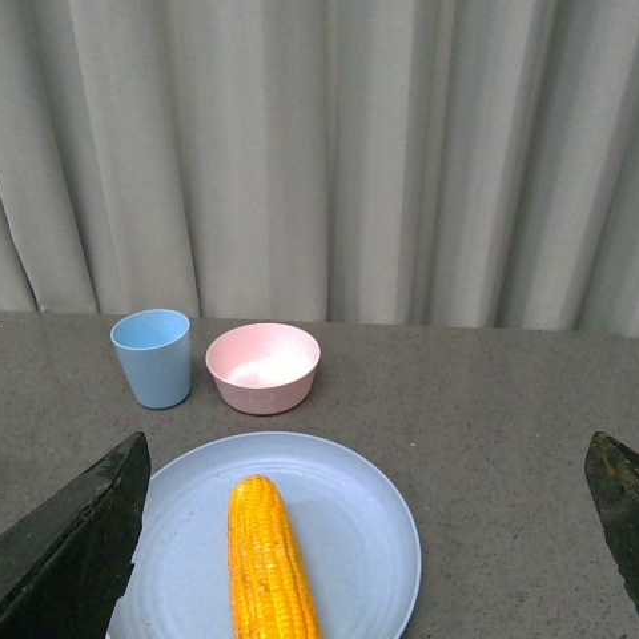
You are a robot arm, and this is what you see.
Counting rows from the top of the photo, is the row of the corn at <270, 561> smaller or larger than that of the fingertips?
Larger.
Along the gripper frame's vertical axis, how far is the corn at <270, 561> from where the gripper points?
233 mm down.
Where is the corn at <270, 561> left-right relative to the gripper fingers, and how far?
36 mm to the left.
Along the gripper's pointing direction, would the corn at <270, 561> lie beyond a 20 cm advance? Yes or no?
No.
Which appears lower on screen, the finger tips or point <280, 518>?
Point <280, 518>.
